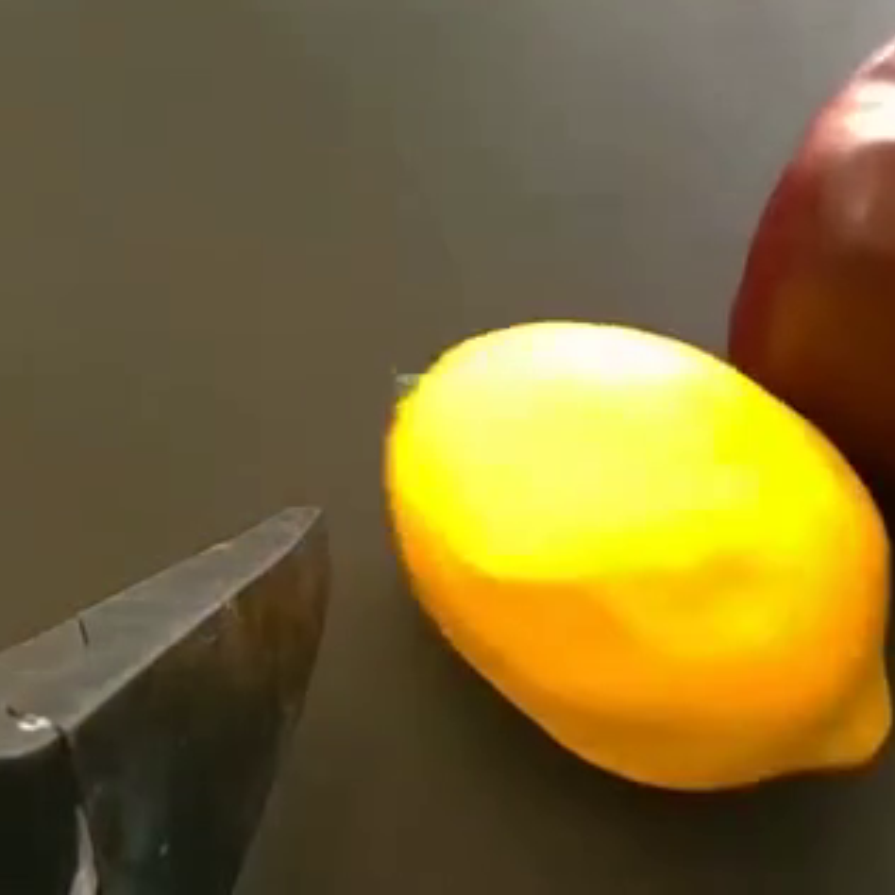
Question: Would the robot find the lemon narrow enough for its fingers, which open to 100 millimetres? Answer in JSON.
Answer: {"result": true}

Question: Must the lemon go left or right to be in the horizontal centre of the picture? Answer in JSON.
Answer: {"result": "left"}

